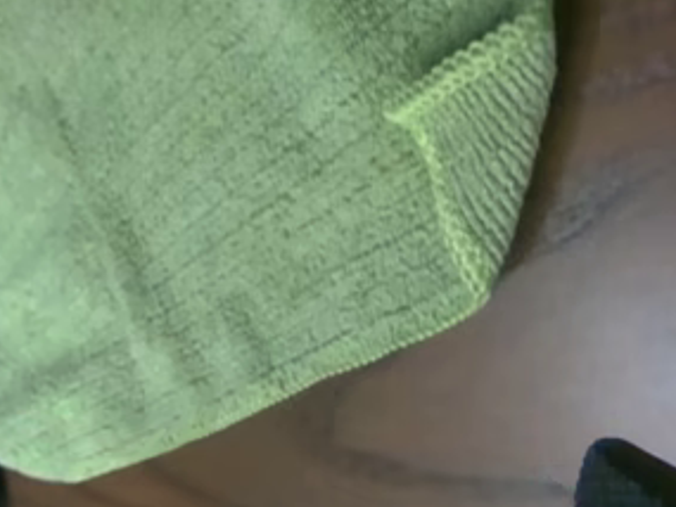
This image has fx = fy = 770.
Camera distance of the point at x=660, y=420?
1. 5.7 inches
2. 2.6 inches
1.
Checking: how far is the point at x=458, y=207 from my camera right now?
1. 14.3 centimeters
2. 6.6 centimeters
1.
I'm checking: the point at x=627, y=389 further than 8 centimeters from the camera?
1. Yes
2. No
1.
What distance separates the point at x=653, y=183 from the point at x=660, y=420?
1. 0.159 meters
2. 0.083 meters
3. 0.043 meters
3.
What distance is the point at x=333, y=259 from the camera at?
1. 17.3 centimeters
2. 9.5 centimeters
1.
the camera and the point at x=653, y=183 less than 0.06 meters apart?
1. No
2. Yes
1.
